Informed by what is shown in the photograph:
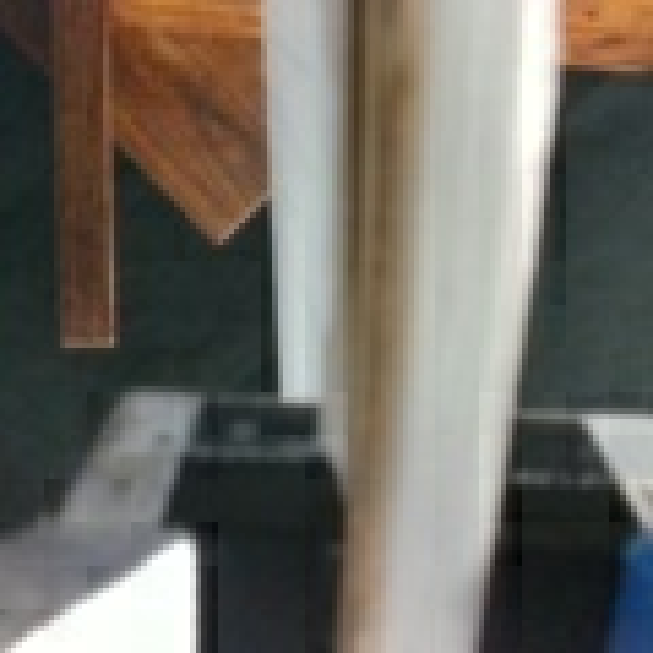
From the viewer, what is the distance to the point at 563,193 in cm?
59.5

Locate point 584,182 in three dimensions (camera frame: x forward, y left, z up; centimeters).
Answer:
(59.2, -16.5, 12.1)

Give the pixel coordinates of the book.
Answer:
(421, 274)

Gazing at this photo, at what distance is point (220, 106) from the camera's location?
1.181ft

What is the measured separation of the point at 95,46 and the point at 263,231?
43.3 cm

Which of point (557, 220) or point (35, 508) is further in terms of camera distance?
point (35, 508)

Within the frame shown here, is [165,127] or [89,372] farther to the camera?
[89,372]

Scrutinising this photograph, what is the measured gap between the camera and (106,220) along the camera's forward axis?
20.8cm

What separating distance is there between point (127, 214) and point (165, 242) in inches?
1.34

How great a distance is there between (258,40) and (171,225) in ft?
0.971

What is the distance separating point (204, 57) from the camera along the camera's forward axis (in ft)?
1.169

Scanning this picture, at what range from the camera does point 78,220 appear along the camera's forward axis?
20.8 cm

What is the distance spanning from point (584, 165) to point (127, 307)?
362 mm

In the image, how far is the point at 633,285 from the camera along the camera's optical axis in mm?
622

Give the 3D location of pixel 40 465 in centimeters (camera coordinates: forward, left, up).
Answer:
(70.6, 26.5, -9.6)

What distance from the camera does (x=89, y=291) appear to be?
214 mm

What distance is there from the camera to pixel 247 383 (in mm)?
676

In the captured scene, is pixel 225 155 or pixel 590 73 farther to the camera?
pixel 590 73
